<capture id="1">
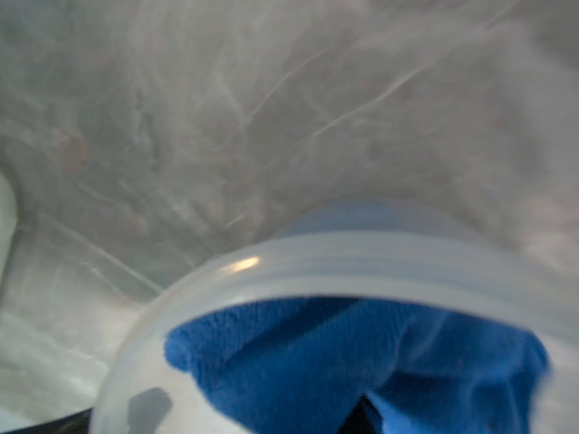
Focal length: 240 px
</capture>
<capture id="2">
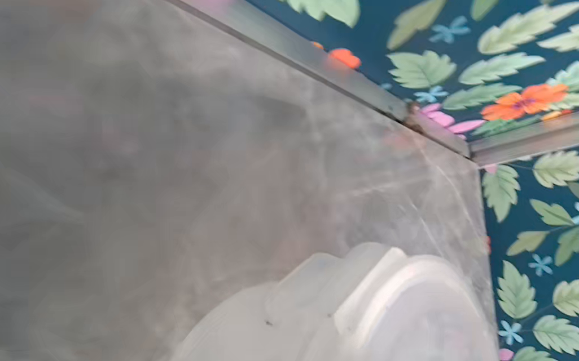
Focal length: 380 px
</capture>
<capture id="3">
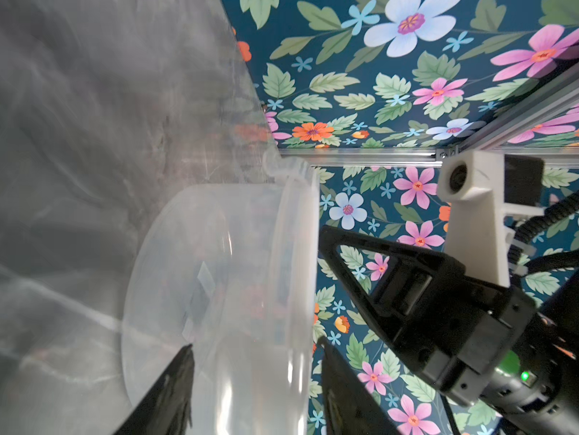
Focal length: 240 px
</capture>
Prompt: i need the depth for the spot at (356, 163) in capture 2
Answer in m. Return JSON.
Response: {"answer_m": 0.273}

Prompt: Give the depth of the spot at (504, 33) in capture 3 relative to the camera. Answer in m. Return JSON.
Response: {"answer_m": 0.291}

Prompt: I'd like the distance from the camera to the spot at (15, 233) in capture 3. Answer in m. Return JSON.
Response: {"answer_m": 0.062}

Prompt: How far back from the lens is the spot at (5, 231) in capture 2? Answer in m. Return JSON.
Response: {"answer_m": 0.117}

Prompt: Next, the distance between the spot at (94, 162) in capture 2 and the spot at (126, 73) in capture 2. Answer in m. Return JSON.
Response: {"answer_m": 0.038}

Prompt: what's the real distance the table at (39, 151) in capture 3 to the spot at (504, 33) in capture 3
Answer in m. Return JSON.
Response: {"answer_m": 0.415}

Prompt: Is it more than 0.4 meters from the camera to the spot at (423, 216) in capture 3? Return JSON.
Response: {"answer": true}

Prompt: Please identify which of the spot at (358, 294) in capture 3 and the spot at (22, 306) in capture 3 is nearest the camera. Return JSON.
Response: {"answer": "spot at (22, 306) in capture 3"}

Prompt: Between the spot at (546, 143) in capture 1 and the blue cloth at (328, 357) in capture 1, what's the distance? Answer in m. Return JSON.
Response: {"answer_m": 0.113}

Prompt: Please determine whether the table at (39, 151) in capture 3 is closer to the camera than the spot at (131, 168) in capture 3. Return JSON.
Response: {"answer": true}

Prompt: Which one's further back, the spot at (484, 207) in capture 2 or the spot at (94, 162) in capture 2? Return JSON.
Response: {"answer": "spot at (484, 207) in capture 2"}

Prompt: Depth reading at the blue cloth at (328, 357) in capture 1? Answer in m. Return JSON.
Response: {"answer_m": 0.076}

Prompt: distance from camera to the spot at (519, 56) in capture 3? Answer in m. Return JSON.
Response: {"answer_m": 0.326}

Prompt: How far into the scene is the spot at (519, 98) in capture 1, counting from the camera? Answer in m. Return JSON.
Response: {"answer_m": 0.087}

